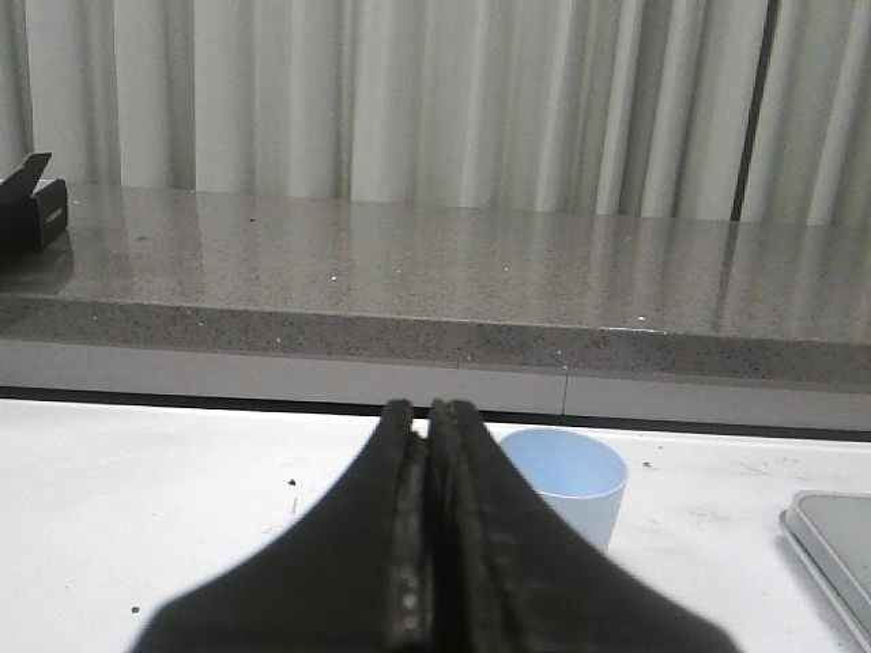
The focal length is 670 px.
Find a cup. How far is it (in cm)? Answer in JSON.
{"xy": [579, 475], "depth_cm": 41.9}
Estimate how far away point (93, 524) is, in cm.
43.9
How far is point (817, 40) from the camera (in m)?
1.13
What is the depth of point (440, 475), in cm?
10.6
